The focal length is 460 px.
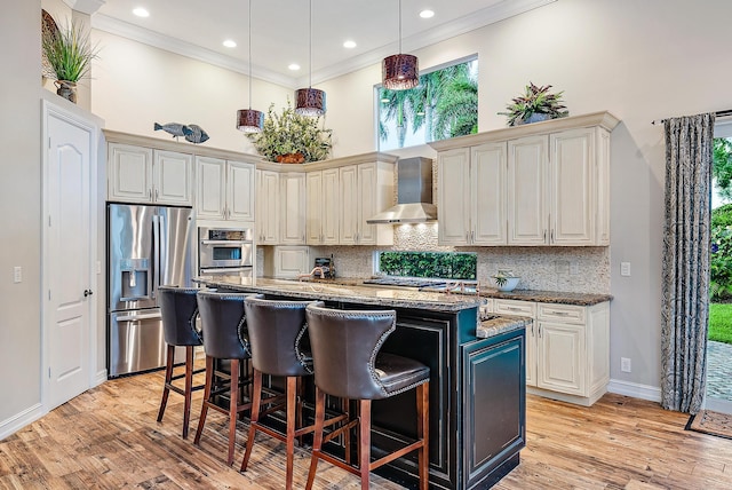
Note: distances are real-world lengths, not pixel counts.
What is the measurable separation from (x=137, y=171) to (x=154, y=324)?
1699mm

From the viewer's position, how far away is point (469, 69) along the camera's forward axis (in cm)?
550

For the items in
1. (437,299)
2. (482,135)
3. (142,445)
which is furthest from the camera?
(482,135)

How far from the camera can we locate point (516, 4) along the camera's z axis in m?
4.92

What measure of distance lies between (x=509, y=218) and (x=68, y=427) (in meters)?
4.23

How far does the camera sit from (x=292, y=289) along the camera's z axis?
312 centimetres

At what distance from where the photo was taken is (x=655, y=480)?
107 inches

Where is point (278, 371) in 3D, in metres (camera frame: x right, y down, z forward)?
(-0.49, 0.70, 2.56)

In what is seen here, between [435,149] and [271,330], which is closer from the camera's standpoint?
[271,330]

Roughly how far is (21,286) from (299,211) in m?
3.71

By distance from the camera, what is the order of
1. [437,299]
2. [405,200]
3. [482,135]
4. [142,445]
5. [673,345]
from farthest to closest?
[405,200], [482,135], [673,345], [142,445], [437,299]

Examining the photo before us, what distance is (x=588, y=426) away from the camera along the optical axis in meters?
3.55

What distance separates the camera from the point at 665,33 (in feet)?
13.4

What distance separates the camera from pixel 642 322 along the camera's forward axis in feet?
13.8

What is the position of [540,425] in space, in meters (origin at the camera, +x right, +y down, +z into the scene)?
(1.36, 1.40, 3.59)

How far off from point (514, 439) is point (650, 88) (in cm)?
334

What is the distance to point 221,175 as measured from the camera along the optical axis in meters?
5.84

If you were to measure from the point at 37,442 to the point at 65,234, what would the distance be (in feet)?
5.87

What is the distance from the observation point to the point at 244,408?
3.16m

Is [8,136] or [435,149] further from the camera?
[435,149]

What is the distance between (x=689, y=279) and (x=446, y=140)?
2.58m

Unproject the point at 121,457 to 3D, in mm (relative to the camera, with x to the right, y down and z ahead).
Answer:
(-1616, 1404, 3057)

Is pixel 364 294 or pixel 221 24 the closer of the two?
pixel 364 294
